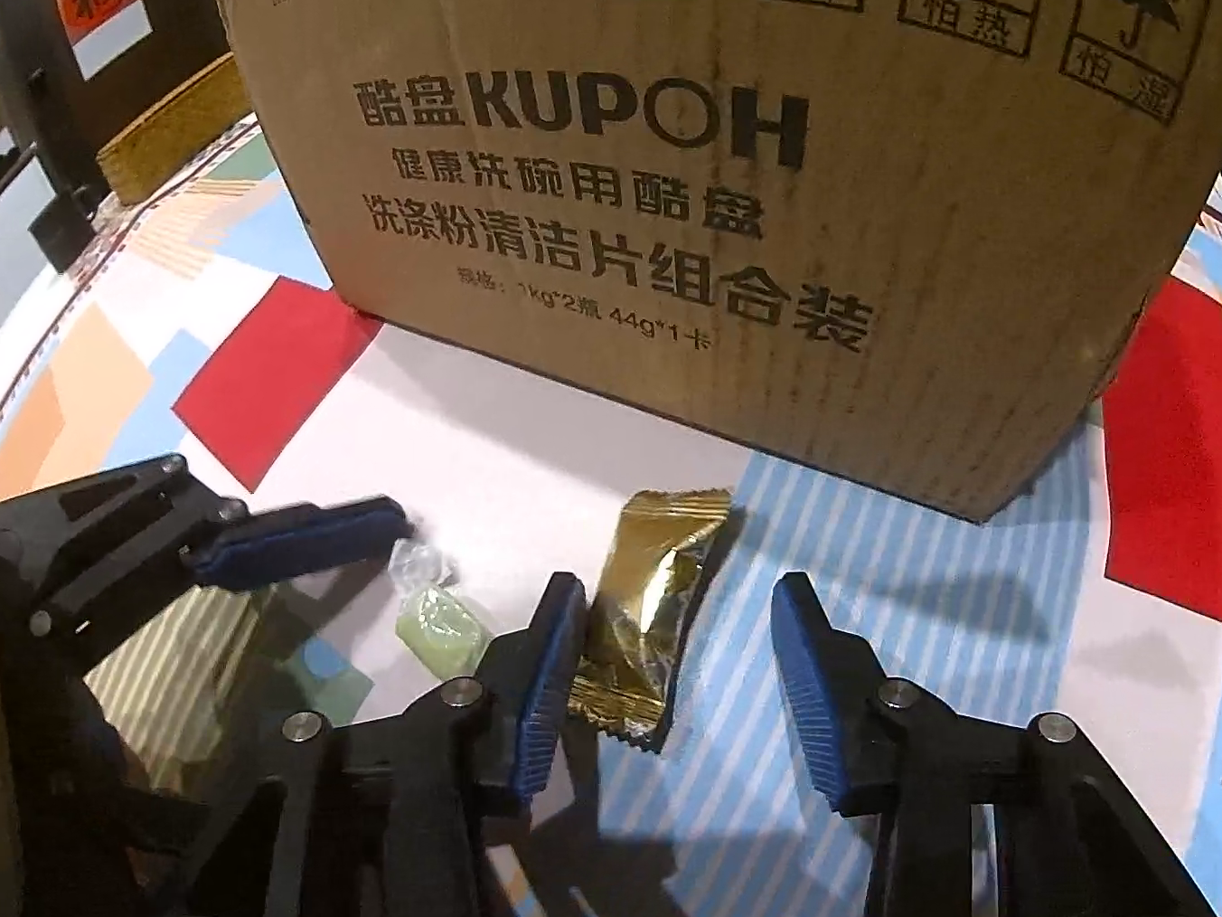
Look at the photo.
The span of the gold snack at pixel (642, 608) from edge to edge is 22mm.
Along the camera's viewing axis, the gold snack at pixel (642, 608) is 115mm out.
